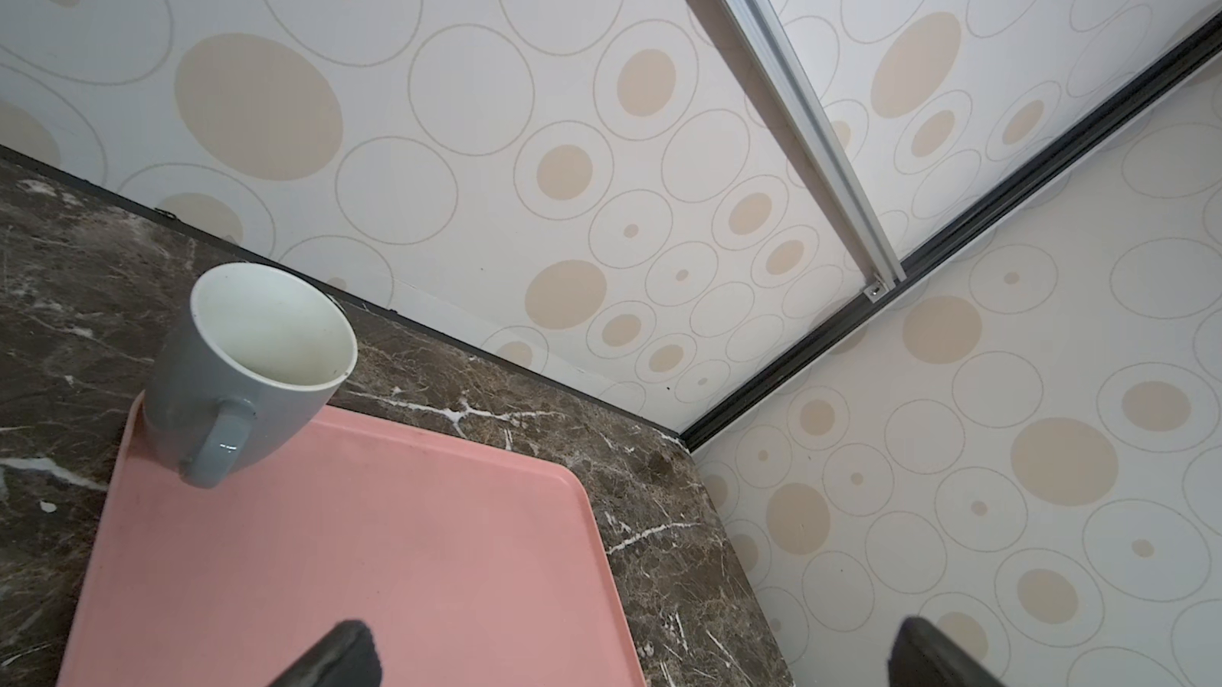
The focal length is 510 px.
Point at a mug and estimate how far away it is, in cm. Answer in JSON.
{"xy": [240, 382], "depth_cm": 24.4}
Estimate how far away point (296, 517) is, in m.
0.322
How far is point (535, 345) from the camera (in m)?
0.677
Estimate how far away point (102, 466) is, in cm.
26.8
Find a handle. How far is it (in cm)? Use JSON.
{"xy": [204, 471], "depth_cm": 23.2}
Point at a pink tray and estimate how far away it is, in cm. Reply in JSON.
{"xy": [408, 528], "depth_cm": 37.9}
